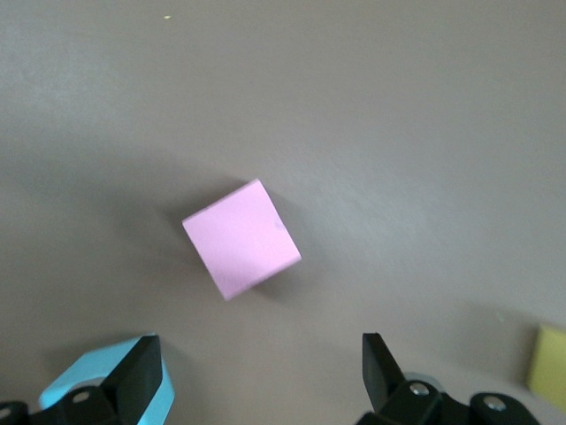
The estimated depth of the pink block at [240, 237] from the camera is 228 mm.
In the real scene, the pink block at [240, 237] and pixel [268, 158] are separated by 88 mm, point to point.
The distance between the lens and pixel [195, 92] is 281 mm.
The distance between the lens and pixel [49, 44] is 270 mm.
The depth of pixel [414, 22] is 293 mm.
